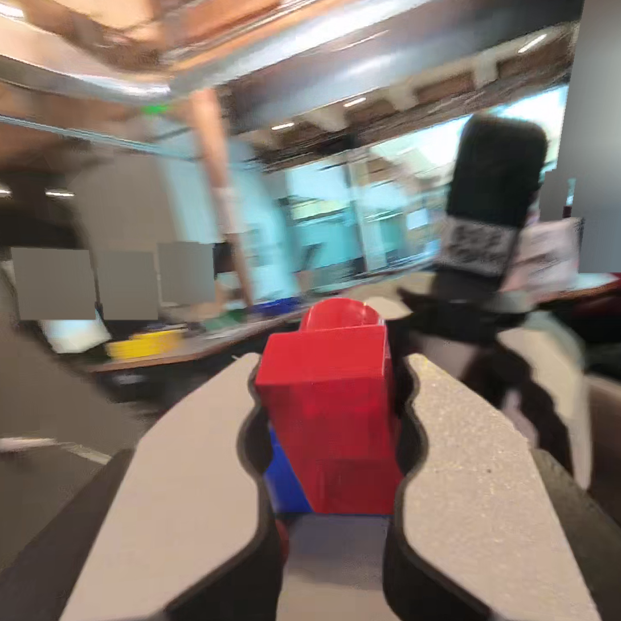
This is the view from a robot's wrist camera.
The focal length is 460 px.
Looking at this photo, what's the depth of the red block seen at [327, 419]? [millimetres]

116 mm.

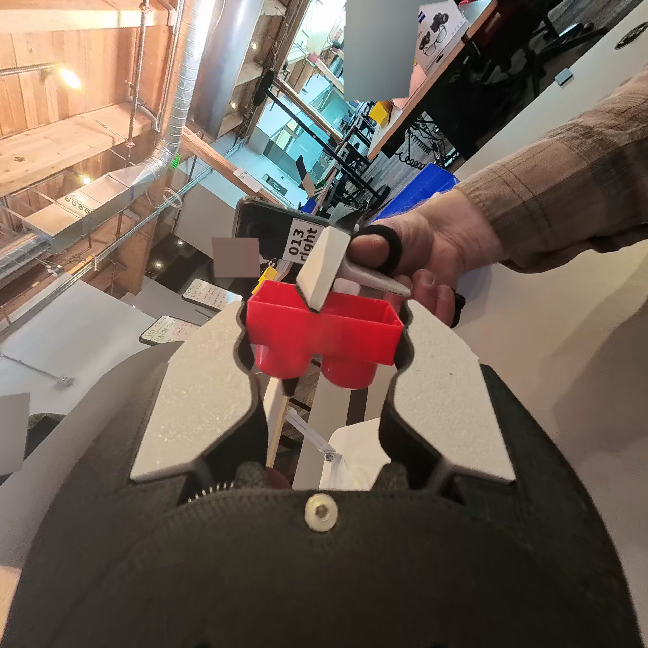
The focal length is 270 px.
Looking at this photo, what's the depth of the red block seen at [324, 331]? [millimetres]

109 mm.

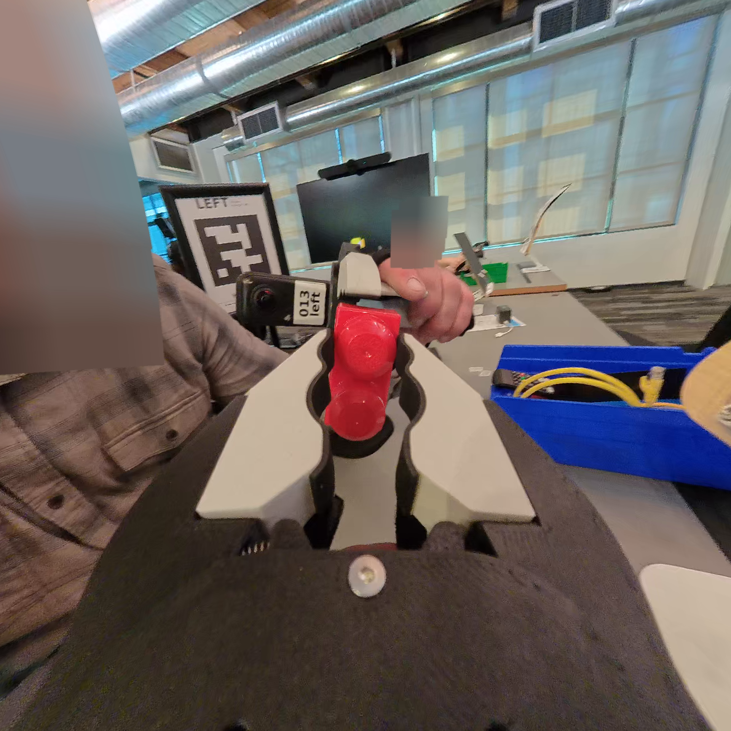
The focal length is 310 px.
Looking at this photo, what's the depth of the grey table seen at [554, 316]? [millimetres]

1240 mm.

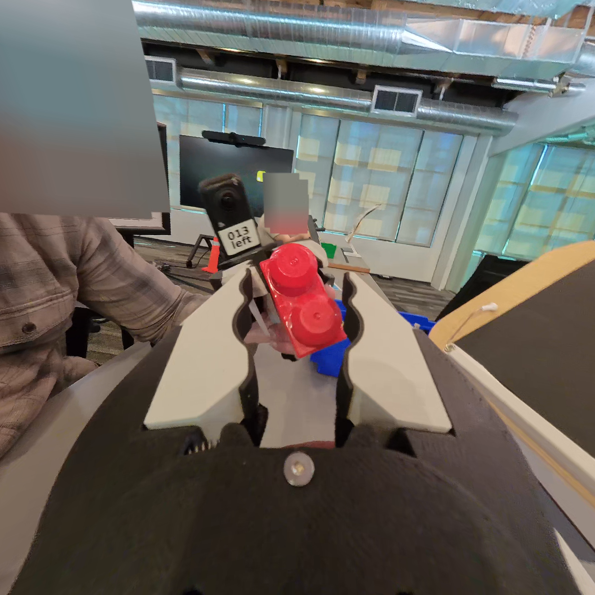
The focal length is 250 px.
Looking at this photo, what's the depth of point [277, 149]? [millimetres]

3509 mm.

